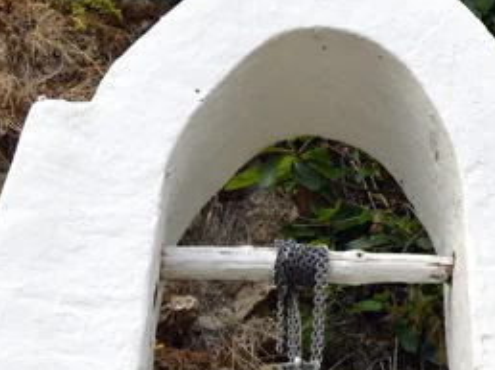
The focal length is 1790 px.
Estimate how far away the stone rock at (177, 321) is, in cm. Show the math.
Edge pixels: (177, 295), (177, 347)
True size ≈ 23.6 cm
Size in the image = 347 - 295 = 52 px
Depth = focal length * true size / size in the image = 1790 * 23.6 / 52 = 812.4 cm
